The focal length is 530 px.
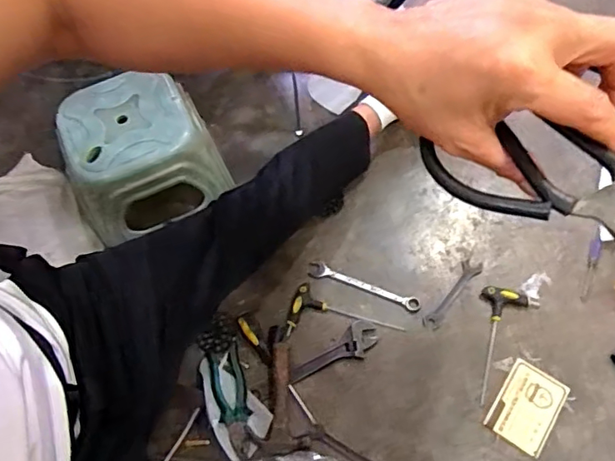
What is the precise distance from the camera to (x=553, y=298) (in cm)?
95.5

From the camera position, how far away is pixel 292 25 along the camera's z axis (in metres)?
0.312

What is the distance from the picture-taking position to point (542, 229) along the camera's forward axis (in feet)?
3.321

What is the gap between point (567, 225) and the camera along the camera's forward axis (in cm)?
101.4

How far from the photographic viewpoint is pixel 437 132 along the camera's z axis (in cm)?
31.3

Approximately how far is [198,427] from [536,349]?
0.592m

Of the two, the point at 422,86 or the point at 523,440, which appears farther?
the point at 523,440

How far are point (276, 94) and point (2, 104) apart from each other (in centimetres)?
61.4

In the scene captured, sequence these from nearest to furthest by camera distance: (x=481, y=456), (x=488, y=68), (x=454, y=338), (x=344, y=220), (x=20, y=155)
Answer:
(x=488, y=68), (x=481, y=456), (x=454, y=338), (x=344, y=220), (x=20, y=155)

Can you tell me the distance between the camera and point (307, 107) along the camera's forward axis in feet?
3.887

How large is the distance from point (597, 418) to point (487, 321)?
0.226 m

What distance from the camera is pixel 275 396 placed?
0.880m

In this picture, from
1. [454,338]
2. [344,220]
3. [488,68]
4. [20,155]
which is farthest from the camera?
[20,155]

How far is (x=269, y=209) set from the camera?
32.46 inches

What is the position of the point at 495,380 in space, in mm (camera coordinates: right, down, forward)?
(317, 254, 893)

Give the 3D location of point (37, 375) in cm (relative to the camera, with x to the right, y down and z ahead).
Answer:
(-22.1, 11.9, 43.2)

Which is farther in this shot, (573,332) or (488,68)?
(573,332)

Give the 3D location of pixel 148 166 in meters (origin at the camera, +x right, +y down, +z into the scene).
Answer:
(-0.262, -0.105, 0.872)

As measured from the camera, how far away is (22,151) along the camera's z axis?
1165mm

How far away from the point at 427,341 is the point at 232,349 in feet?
1.142

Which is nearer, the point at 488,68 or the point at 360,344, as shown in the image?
the point at 488,68

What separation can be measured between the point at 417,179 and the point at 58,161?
786mm

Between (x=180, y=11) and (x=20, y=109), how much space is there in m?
1.051
